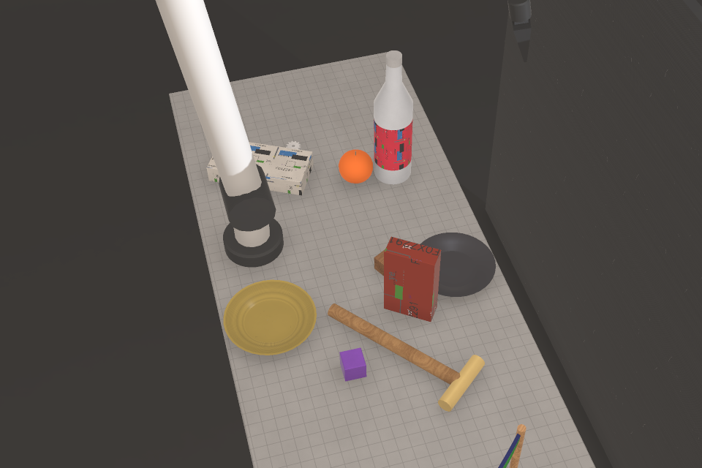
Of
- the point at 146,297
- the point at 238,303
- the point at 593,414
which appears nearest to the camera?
the point at 238,303

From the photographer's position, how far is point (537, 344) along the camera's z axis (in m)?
2.52

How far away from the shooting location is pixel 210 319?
2590mm

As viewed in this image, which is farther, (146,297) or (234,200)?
(146,297)

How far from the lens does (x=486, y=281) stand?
1816 millimetres

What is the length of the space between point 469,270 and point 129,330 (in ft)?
3.59

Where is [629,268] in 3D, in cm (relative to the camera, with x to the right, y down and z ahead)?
(55.6, 6.9, 196.2)

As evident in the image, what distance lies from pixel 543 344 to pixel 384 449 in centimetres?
100.7

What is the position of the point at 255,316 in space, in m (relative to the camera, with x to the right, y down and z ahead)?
(-0.174, 0.150, 1.791)

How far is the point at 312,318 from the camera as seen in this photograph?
1.77 m

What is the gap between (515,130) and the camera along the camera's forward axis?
7.994ft

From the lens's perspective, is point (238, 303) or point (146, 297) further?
point (146, 297)

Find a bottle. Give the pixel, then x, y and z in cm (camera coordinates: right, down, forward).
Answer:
(393, 125), at (8.1, -20.8, 188.5)

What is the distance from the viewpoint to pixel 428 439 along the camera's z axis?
1.62 metres

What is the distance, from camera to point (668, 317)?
184.2cm

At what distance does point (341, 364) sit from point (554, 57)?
2.808 feet

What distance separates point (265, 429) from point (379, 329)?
0.881 ft

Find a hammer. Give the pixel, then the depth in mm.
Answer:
(415, 357), 1701 mm

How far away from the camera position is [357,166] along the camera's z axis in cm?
196.4
